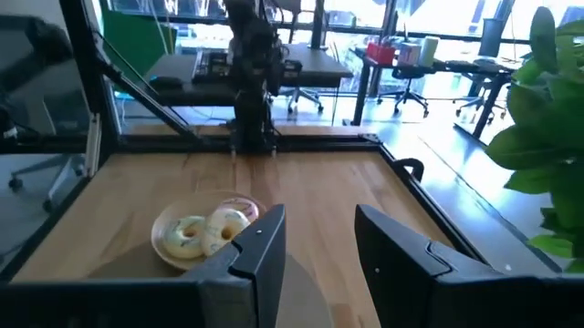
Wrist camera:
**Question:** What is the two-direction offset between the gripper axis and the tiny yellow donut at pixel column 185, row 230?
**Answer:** Left by 7.8 in; down by 8.8 in

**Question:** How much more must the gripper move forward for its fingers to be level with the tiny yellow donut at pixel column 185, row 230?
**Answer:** Approx. 12.9 in

